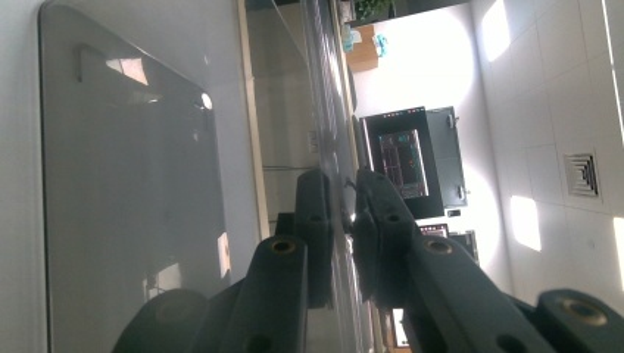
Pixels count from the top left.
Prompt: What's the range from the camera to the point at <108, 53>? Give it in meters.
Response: 0.188 m

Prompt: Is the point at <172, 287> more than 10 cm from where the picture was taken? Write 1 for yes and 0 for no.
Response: 1

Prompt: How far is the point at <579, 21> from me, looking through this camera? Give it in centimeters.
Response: 245.5 cm

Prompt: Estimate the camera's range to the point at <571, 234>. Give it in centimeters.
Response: 281.0 cm

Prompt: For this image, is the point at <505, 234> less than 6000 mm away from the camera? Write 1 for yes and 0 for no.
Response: 1

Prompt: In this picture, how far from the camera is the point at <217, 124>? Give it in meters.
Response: 0.308 m

